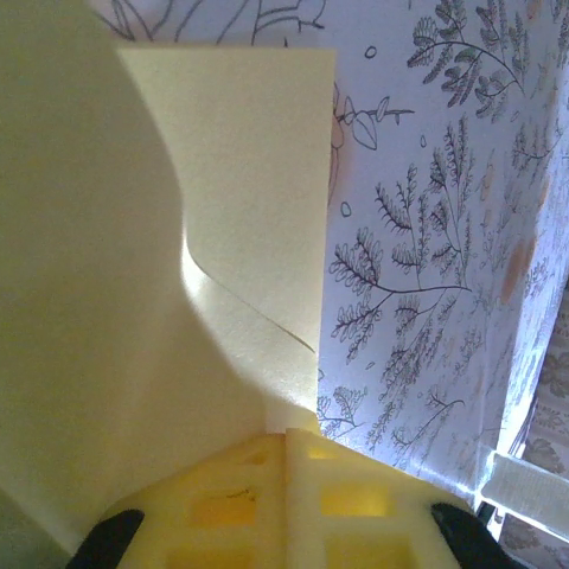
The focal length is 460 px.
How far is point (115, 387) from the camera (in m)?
0.06
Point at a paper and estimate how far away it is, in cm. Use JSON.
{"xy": [58, 350], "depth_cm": 5.2}
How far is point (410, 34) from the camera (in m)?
0.10
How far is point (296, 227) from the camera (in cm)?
8.0
